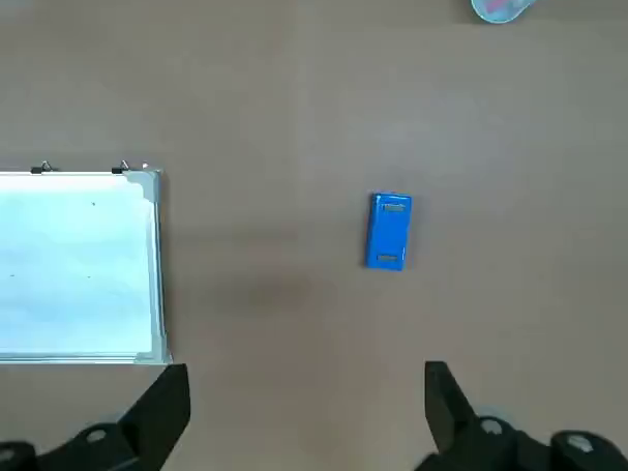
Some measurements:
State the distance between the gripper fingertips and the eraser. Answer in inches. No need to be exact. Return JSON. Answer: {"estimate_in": 17}
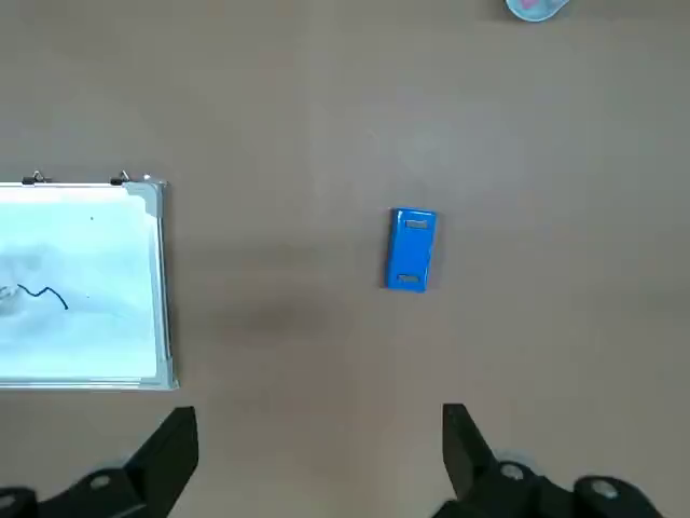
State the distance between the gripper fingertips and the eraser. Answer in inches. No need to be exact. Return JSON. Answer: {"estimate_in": 16}
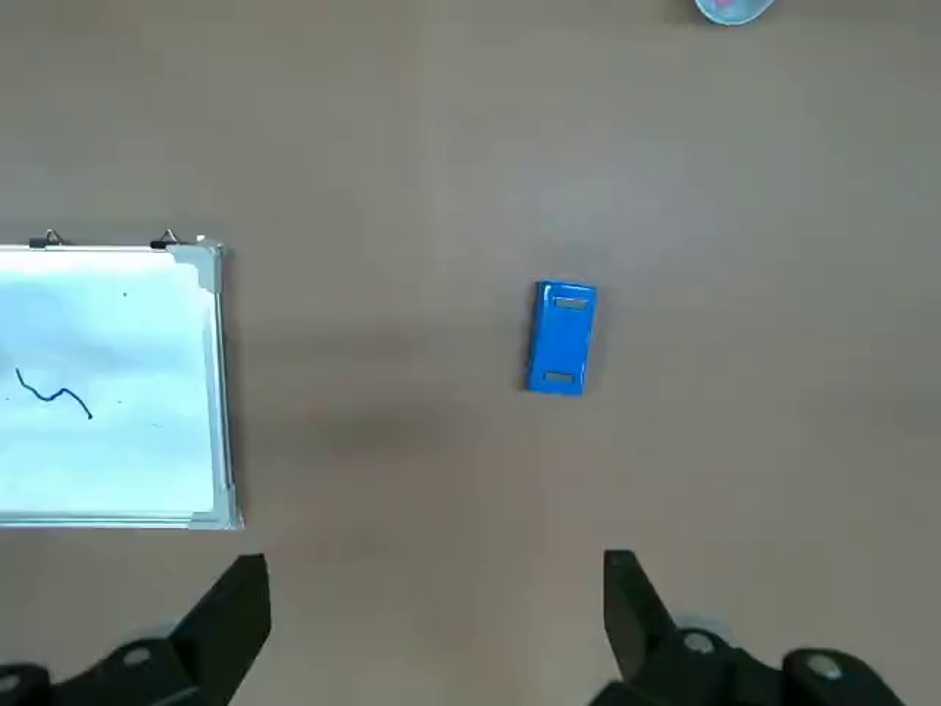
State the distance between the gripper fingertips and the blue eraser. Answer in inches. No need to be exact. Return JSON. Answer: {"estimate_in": 16}
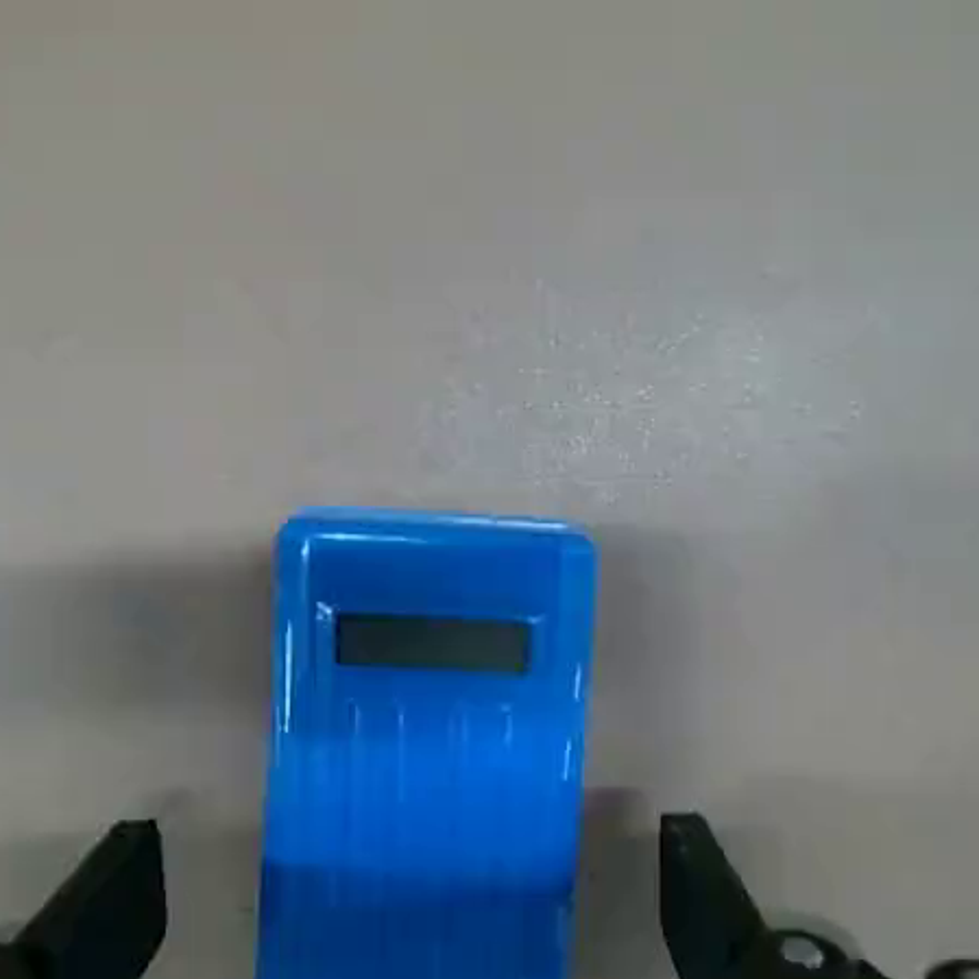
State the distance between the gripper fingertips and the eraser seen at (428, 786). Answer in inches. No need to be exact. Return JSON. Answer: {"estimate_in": 1}
